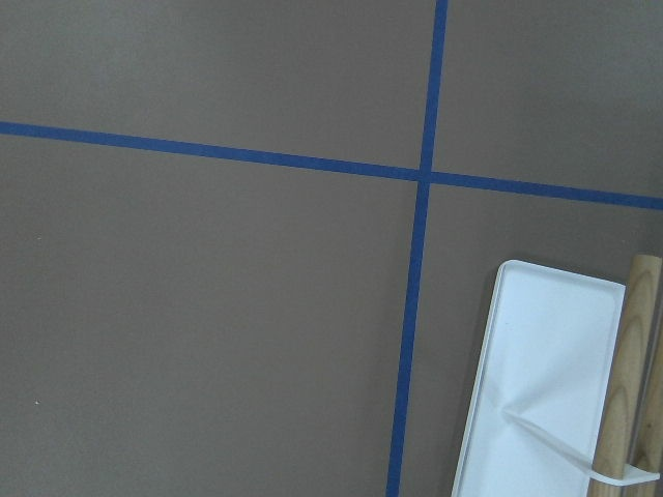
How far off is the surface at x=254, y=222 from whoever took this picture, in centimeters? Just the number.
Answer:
39.4
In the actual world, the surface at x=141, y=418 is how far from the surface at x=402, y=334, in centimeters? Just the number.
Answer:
21.7
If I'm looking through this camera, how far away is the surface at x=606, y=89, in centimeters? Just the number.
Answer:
40.4
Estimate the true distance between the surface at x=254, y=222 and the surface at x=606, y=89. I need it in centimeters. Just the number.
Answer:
31.5
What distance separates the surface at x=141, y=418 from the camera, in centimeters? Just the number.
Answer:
38.1
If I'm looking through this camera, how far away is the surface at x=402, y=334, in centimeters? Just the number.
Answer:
38.7
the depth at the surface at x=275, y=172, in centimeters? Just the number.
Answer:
39.7
